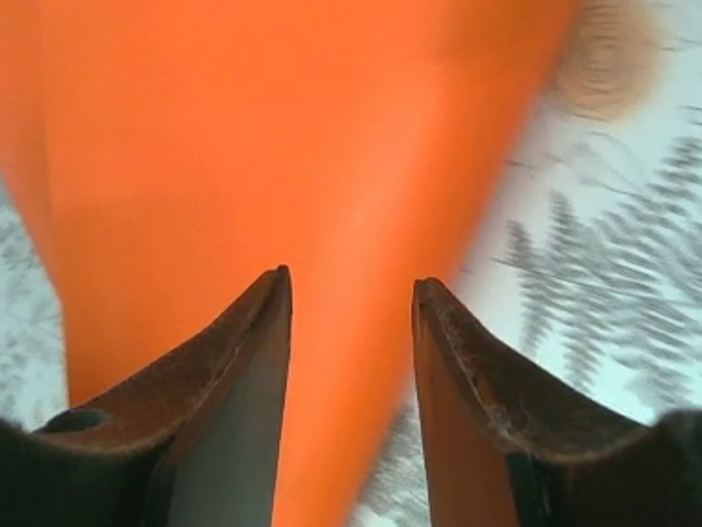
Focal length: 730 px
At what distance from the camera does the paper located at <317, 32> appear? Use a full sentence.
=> Looking through the camera, the paper located at <317, 32> is about 8.6 inches away.
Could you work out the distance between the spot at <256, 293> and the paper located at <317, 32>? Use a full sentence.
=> A straight line from the spot at <256, 293> to the paper located at <317, 32> would be 4.5 inches long.
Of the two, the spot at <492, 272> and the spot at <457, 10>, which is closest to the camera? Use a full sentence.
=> From the camera's viewpoint, the closer of the spot at <492, 272> and the spot at <457, 10> is the spot at <457, 10>.
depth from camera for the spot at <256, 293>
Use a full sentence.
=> The estimated depth of the spot at <256, 293> from the camera is 5.2 inches.
